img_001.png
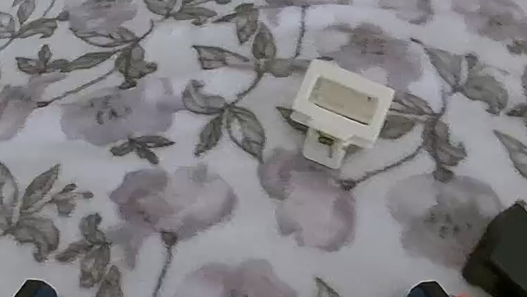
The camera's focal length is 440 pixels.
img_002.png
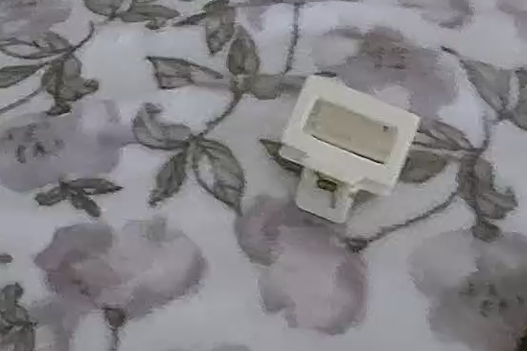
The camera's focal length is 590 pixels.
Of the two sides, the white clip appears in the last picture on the right.
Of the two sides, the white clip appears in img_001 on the right.
